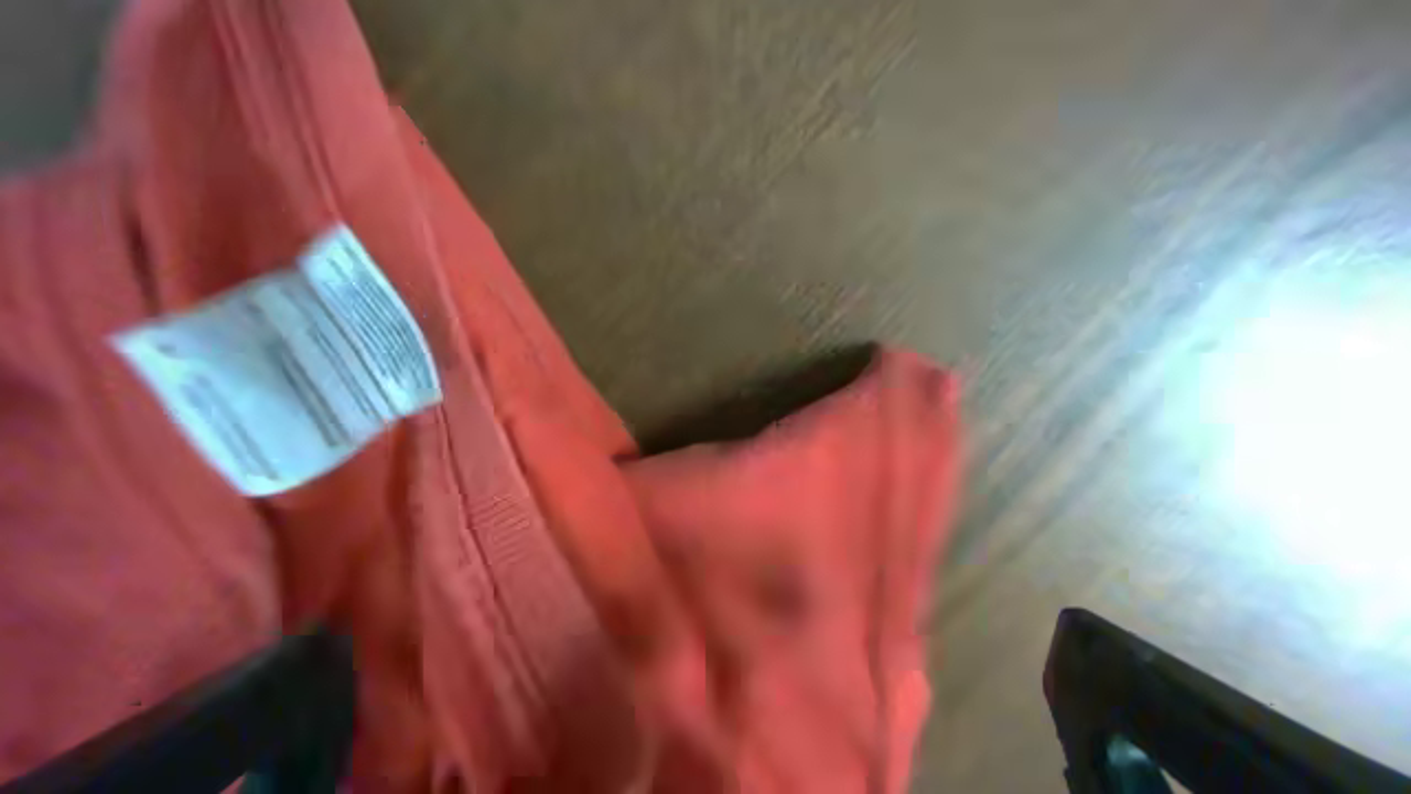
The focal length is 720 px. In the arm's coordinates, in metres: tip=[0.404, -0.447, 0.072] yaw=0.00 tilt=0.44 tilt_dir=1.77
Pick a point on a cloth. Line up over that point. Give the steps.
Cloth: at (625, 618)
Where the gripper would land: (731, 539)
Offset right in the image ≈ -0.022 m
Offset up in the image ≈ -0.016 m
Image right, in the arm's axes = (cos(yaw), sin(yaw)) = (cos(0.00), sin(0.00)) = (1.000, 0.000)
Image up, in the arm's axes = (-sin(yaw), cos(yaw)) = (0.000, 1.000)
Move = offset right × image right + offset up × image up = -0.022 × (1.000, 0.000) + (-0.016) × (0.000, 1.000) = (-0.022, -0.016) m
New position = tip + move = (0.404, -0.447) + (-0.022, -0.016) = (0.382, -0.463) m
Length of the move = √((-0.022)² + (-0.016)²) = 0.027 m
Lined up before moving (within 0.02 m)? 0.027 ≥ 0.02, so no
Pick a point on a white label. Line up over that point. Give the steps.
White label: at (292, 365)
Where the gripper would land: (731, 539)
Offset right in the image ≈ -0.080 m
Offset up in the image ≈ 0.038 m
Image right, in the arm's axes = (cos(yaw), sin(yaw)) = (cos(0.00), sin(0.00)) = (1.000, 0.000)
Image up, in the arm's axes = (-sin(yaw), cos(yaw)) = (0.000, 1.000)
Move = offset right × image right + offset up × image up = -0.080 × (1.000, 0.000) + 0.038 × (0.000, 1.000) = (-0.080, 0.038) m
New position = tip + move = (0.404, -0.447) + (-0.080, 0.038) = (0.324, -0.409) m
Length of the move = √((-0.080)² + 0.038²) = 0.089 m
Lined up before moving (within 0.02 m)? 0.089 ≥ 0.02, so no
